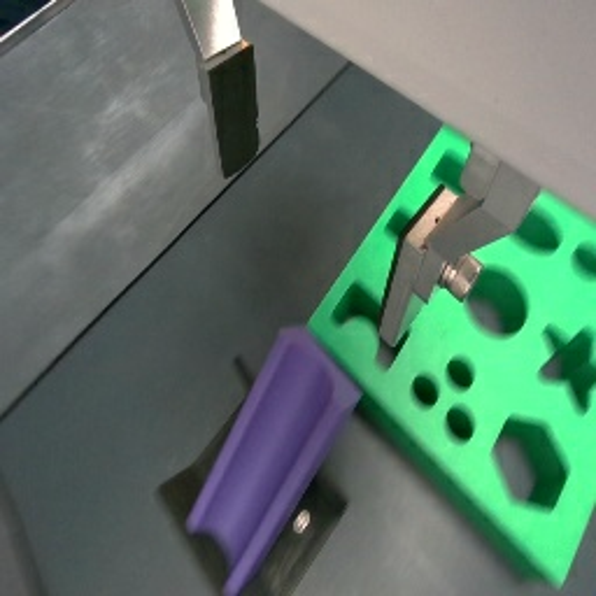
Is the spot at pixel (182,91) farther from the camera than the spot at pixel (480,480), or is it the other way around?
Answer: The spot at pixel (182,91)
How much distance separates the camera from the spot at pixel (303,375) (inches)?
Answer: Roughly 10.1 in
which one closer to camera, the spot at pixel (17,182) or the spot at pixel (576,301)?
Answer: The spot at pixel (576,301)
Report the depth value at the spot at pixel (45,22). Give it in inches.
Answer: Roughly 14.2 in
Along the viewing direction, how far away is the spot at pixel (36,345) (inches)?
Answer: Roughly 14.8 in
